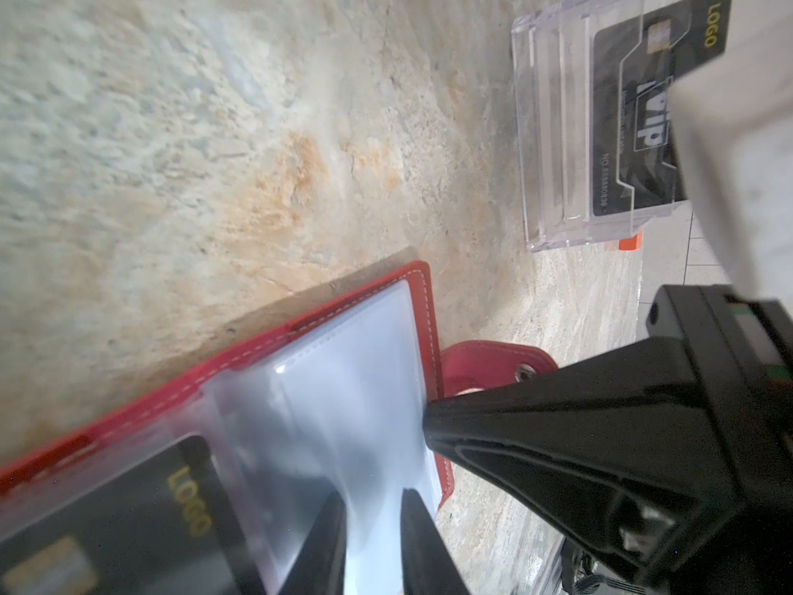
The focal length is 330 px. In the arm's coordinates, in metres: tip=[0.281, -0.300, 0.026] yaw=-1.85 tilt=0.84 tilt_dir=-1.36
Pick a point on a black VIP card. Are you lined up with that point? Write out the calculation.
Black VIP card: at (147, 536)
Going straight down, the gripper lands at: (347, 489)
Gap right in the image ≈ -0.051 m
Gap up in the image ≈ 0.014 m (measured parallel to the ground, though from here the point appears below the landing spot)
Image right, in the arm's axes = (cos(yaw), sin(yaw)) = (cos(-1.85), sin(-1.85)) = (-0.276, -0.961)
Image up, in the arm's axes = (-sin(yaw), cos(yaw)) = (0.961, -0.276)
Move = gap right × image right + gap up × image up = -0.051 × (-0.276, -0.961) + 0.014 × (0.961, -0.276) = (0.028, 0.045) m
Goal = tip + move = (0.281, -0.300) + (0.028, 0.045) = (0.309, -0.255) m
Length of the move = √(0.028² + 0.045²) = 0.053 m
Lined up (within 0.02 m)? 0.053 ≥ 0.02, so no
